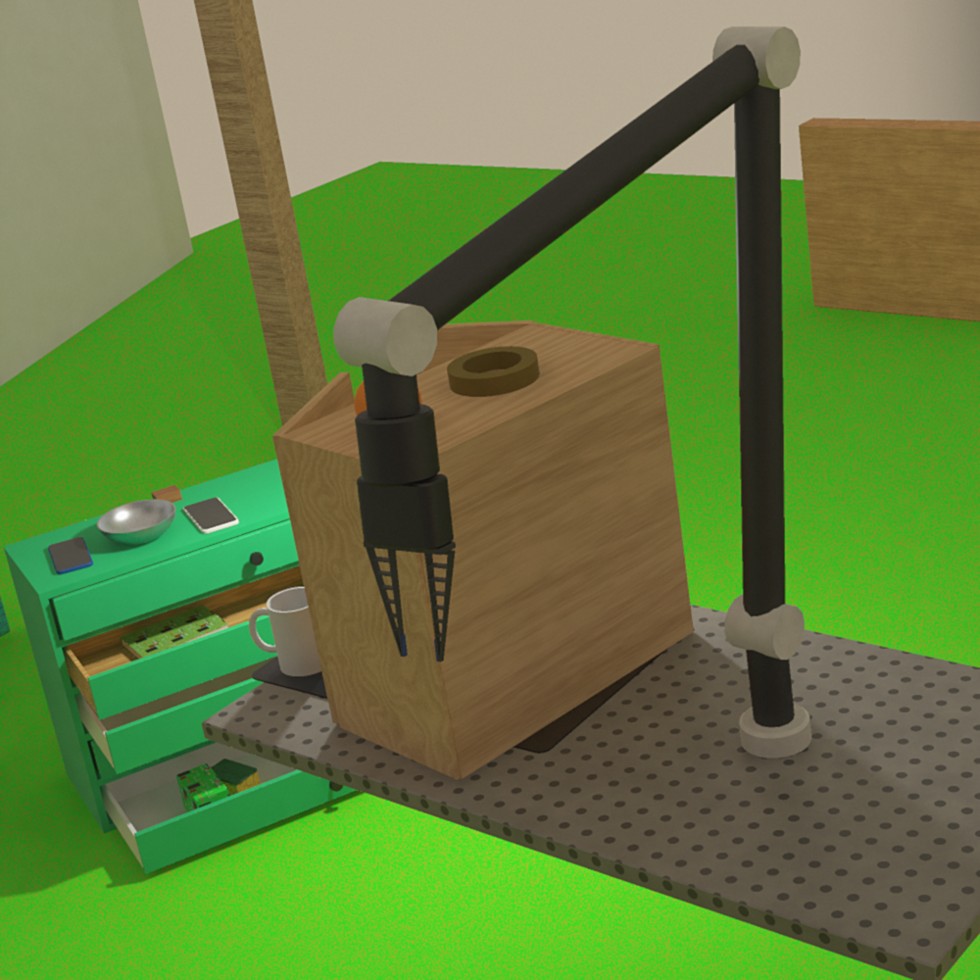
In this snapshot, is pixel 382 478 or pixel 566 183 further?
pixel 566 183

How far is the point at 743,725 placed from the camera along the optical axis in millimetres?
2213

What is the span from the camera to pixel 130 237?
23.703 ft

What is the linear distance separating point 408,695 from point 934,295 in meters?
3.709

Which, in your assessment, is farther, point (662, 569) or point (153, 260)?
point (153, 260)

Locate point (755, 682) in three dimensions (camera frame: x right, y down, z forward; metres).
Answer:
(0.311, 0.226, 2.183)

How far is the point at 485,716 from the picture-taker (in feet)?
7.429

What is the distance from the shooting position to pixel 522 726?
2314 millimetres

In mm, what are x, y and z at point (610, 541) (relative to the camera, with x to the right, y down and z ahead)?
(152, 65, 2360)

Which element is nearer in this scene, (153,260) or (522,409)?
(522,409)

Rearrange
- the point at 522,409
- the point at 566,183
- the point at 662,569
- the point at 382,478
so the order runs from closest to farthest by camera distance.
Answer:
1. the point at 382,478
2. the point at 566,183
3. the point at 522,409
4. the point at 662,569

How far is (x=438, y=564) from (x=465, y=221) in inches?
231.77

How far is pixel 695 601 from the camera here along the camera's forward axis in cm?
414.9

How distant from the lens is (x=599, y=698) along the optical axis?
238.6 cm

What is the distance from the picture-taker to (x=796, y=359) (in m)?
5.467

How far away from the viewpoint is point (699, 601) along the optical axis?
4.146 metres

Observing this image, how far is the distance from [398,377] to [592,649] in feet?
2.641

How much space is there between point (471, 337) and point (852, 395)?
2.782 m

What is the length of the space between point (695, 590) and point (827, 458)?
0.763 metres

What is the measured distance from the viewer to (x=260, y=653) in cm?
347.9

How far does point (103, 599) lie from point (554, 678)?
1.387 metres

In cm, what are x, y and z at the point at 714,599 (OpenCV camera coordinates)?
(50.1, 24.4, 414.4)

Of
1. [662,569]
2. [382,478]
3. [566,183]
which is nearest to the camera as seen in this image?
[382,478]
